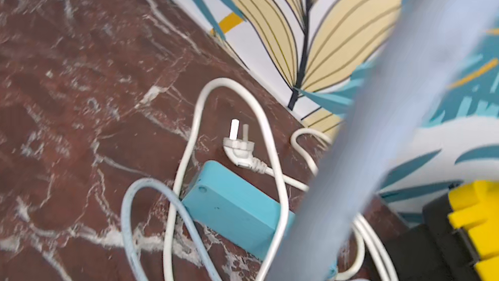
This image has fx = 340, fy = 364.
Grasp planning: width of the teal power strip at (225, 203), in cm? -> roughly 5.6 cm
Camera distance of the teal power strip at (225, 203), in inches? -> roughly 12.0 in
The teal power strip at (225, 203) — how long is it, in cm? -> roughly 8.5 cm
